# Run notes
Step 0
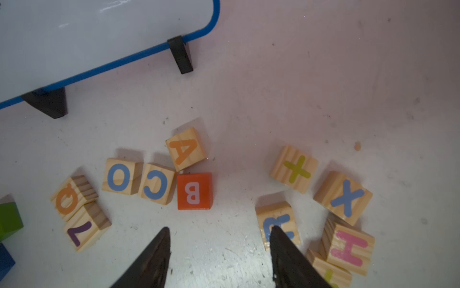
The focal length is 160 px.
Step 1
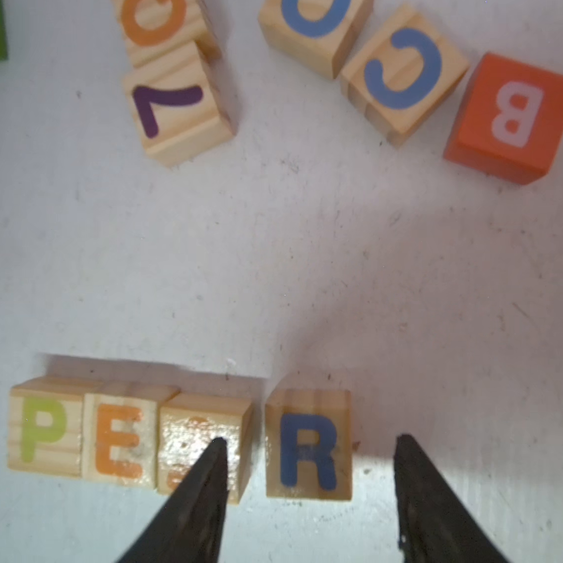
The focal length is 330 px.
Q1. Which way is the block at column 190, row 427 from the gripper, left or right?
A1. Left.

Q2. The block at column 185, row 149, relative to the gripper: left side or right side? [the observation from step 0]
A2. Left.

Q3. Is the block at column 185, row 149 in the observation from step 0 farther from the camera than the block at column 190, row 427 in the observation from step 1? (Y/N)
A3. Y.

